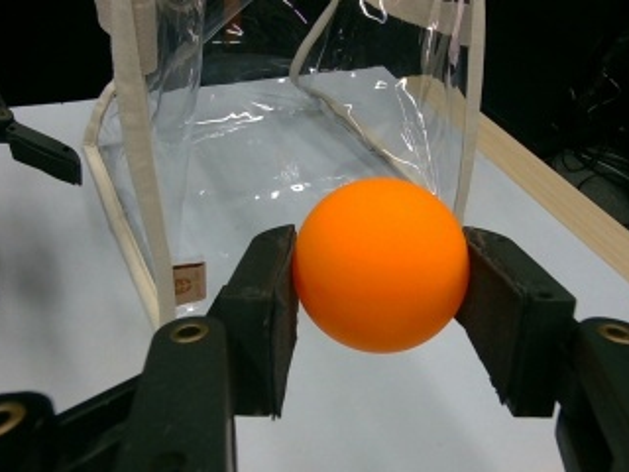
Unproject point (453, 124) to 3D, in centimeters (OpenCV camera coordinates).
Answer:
(10.7, -8.6, 32.3)

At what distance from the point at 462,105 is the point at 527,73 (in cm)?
135.8

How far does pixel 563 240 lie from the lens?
37.0cm

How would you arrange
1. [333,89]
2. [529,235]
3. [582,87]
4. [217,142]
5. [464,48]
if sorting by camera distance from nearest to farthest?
[464,48]
[529,235]
[217,142]
[333,89]
[582,87]

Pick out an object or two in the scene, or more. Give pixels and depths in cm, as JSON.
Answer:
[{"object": "ball", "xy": [382, 264], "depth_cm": 7.1}]

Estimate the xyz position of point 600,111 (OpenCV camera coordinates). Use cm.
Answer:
(115.1, -50.3, 163.4)

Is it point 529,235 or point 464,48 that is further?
point 529,235

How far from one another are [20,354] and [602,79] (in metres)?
1.903

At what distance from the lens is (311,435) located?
0.236 metres

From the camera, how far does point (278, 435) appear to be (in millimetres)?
234

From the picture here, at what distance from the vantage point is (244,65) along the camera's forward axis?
412mm

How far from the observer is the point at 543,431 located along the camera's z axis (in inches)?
9.82

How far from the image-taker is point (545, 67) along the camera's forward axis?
137.6cm

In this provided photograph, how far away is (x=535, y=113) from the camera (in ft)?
4.854

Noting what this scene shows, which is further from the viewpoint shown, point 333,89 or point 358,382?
point 333,89

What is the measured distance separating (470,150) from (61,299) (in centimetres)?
29.8

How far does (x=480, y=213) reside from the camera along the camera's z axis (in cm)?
38.1

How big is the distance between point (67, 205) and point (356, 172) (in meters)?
0.237
